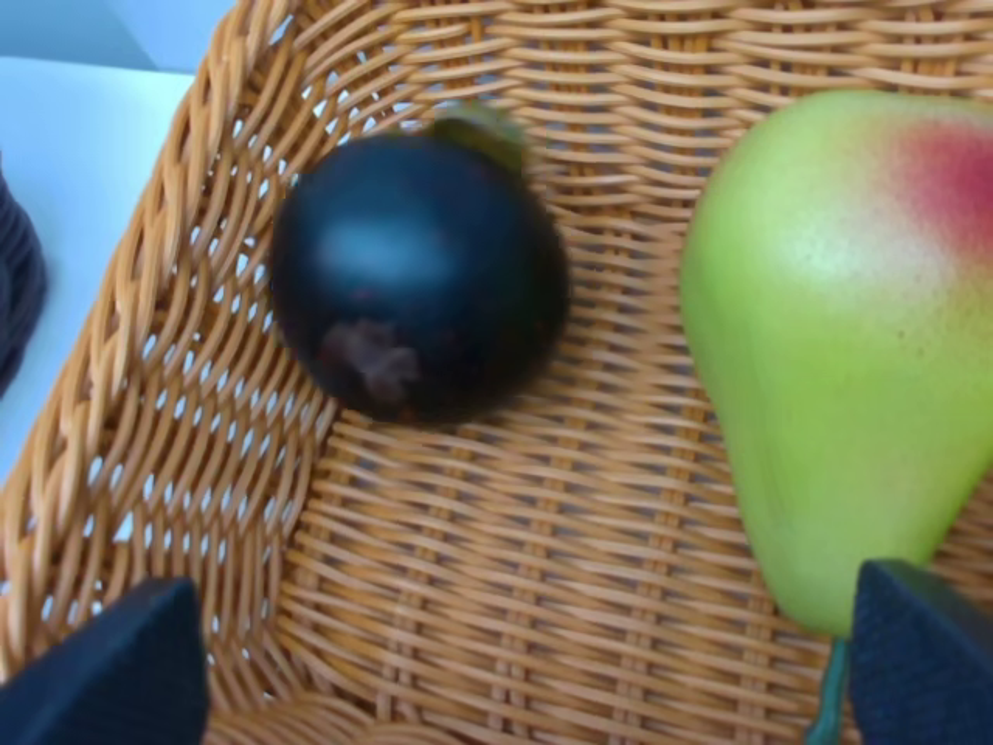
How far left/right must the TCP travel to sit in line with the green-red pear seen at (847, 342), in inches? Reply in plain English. The left/right displacement of the green-red pear seen at (847, 342) relative to the tool tip is 2.3 in to the right.
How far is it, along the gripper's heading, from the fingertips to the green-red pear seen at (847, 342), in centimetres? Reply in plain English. The approach depth from the fingertips to the green-red pear seen at (847, 342) is about 4.9 cm.
